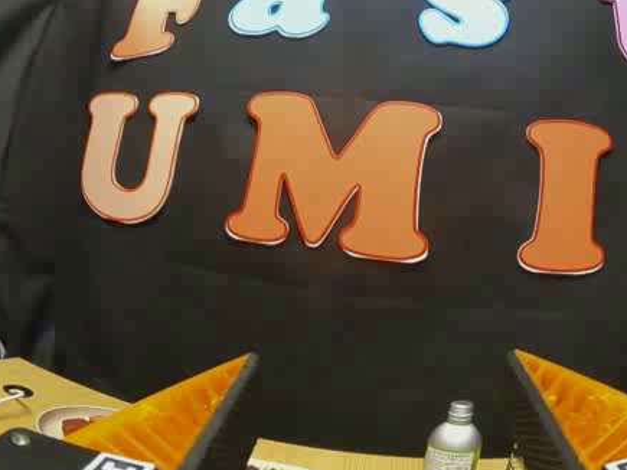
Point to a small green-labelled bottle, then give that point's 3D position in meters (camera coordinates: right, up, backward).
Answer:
[450, 460], at (0.134, -0.289, -0.448)

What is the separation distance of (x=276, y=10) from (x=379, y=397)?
967 millimetres

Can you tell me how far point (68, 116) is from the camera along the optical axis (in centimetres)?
109.8

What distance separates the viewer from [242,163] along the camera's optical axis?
919 millimetres

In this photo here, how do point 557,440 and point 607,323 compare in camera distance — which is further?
point 607,323

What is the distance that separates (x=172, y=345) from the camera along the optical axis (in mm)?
922

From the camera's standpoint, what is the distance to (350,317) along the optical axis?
0.82 m

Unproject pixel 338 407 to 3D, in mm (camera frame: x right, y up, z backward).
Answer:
(32, -357, -801)

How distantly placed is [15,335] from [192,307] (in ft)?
2.02

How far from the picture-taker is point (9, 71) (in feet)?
3.63

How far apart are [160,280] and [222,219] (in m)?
0.20

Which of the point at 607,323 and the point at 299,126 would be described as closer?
the point at 607,323

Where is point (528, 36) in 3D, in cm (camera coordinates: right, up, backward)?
(45.0, 47.7, -84.5)

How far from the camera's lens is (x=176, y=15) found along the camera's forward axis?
107.0 cm

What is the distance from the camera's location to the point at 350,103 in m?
0.89

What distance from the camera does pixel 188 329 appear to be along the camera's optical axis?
0.91 meters

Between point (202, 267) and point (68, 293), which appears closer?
point (202, 267)

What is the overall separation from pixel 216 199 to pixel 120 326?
39.8cm
